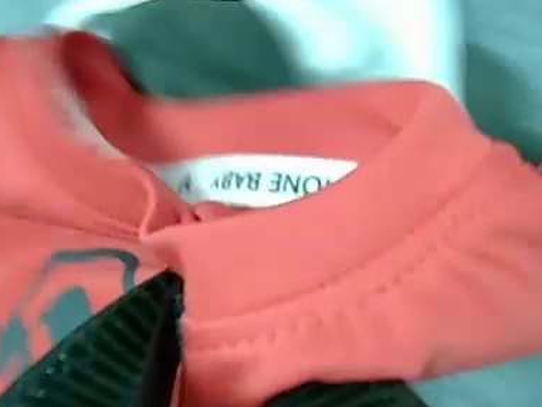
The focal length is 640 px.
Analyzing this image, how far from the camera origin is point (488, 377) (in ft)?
0.90

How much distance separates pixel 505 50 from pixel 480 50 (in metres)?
0.01

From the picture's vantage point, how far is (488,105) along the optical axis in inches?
11.10

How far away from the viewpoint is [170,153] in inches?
7.38

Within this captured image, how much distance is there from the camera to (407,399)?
0.305 ft

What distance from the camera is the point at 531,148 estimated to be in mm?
281

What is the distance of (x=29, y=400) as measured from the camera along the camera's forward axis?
0.09 m

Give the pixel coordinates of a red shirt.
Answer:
(397, 250)

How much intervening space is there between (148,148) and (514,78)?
0.17 m

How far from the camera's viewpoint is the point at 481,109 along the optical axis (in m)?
0.28

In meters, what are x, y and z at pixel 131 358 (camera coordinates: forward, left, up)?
(0.100, 0.022, -0.024)

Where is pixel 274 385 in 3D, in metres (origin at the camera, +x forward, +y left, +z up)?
(0.100, 0.000, -0.028)

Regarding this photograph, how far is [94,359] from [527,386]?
0.738ft

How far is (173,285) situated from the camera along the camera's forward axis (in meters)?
0.12
